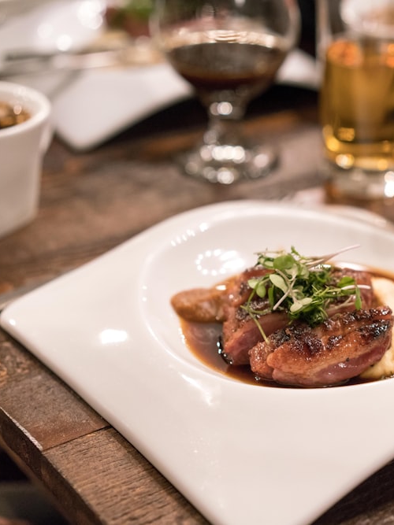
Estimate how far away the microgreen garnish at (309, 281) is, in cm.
62.2
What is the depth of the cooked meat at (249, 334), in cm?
61.8
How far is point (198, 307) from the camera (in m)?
0.647
